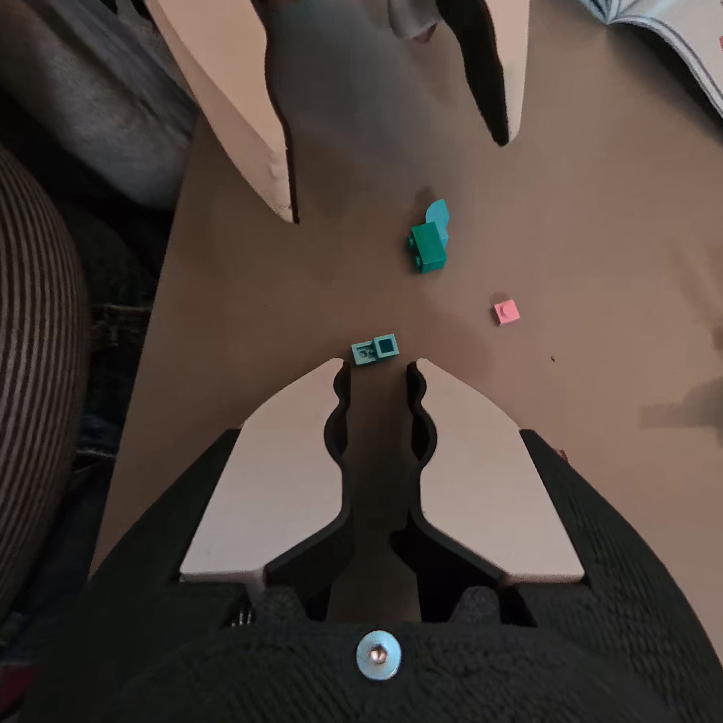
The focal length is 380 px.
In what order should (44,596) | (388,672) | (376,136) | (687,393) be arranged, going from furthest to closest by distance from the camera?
(44,596)
(376,136)
(687,393)
(388,672)

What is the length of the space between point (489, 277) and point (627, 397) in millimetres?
71

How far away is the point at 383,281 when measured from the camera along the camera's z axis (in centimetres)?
15.7

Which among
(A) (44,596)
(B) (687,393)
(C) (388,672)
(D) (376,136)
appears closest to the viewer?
(C) (388,672)

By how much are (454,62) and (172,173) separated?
0.644ft

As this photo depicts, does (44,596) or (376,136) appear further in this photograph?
(44,596)

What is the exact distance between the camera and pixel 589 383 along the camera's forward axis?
0.145 metres

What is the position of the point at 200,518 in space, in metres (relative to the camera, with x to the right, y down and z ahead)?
(-0.030, 0.030, 0.072)

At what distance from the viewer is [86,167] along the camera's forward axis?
0.265 meters

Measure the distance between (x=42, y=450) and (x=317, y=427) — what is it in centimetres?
14.2

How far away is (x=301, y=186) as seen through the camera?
166mm

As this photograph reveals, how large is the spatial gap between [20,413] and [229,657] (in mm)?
160

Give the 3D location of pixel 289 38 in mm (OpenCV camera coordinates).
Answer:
(-30, -140, 181)

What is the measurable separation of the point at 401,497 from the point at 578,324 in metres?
0.098

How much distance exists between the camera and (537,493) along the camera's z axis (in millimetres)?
74

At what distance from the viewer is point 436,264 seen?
15.2cm

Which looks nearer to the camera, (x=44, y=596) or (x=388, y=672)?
(x=388, y=672)

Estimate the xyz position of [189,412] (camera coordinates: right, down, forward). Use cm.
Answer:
(-6.4, 2.0, 14.8)

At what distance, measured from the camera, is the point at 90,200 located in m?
0.297

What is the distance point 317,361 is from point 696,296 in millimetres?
155

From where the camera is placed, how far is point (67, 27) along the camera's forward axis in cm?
20.0

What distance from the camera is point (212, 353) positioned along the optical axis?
152 millimetres

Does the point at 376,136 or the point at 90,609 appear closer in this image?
the point at 90,609
